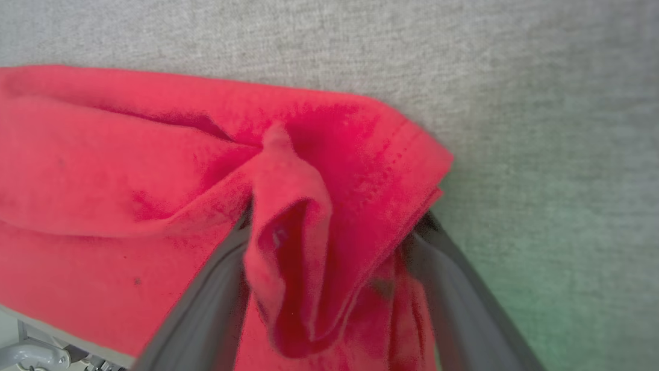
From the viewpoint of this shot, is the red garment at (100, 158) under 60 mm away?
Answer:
no
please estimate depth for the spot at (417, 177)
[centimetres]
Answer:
approximately 8.0 cm
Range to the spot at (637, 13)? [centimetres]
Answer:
approximately 6.2 cm
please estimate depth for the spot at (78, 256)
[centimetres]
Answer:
approximately 14.5 cm
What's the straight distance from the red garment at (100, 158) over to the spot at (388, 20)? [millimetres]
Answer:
approximately 128 mm
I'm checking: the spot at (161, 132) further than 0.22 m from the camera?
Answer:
no
